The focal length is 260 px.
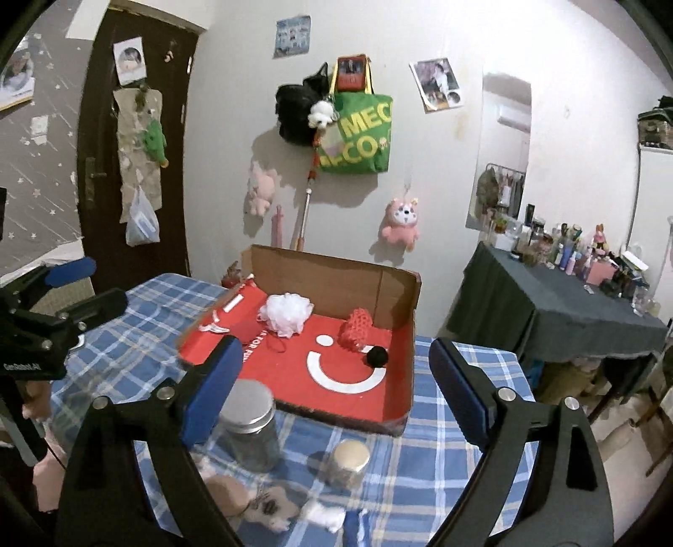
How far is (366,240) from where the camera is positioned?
1.348 metres

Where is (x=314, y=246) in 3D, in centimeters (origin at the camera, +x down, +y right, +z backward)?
(-12.0, -11.0, -143.4)

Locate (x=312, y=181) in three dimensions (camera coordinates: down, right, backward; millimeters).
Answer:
(-447, -111, -1277)

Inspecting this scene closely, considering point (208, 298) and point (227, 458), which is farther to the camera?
point (208, 298)

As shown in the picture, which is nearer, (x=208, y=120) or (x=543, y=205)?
(x=543, y=205)

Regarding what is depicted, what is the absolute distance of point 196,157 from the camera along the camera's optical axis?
1.397 m

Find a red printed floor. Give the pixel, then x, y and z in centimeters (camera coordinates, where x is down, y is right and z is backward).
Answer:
[397,389], at (18.4, 9.6, -35.6)

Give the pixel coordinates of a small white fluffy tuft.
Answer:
(324, 516)

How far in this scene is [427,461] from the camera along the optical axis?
256 mm

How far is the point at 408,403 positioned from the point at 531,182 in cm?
132.0

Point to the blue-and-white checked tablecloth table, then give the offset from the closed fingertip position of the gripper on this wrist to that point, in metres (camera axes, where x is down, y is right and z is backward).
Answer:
[424, 455], offset (0.213, 0.119, -0.137)

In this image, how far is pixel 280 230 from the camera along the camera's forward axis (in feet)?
4.645

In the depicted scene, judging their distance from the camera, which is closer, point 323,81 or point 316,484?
point 316,484

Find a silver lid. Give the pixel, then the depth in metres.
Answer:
(250, 425), 0.186 metres

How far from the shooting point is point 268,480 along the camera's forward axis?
0.220 m

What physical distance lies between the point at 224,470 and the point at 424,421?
0.929 feet

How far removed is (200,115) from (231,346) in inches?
68.97

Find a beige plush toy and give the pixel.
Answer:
(252, 501)

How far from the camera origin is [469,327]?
3.615 ft

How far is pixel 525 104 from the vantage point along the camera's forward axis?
0.850 metres

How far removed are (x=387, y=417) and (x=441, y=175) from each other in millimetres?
1136

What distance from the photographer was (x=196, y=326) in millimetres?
385

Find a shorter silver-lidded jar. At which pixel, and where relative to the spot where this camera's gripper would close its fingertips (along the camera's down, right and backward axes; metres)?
(346, 461), offset (0.149, 0.011, -0.071)
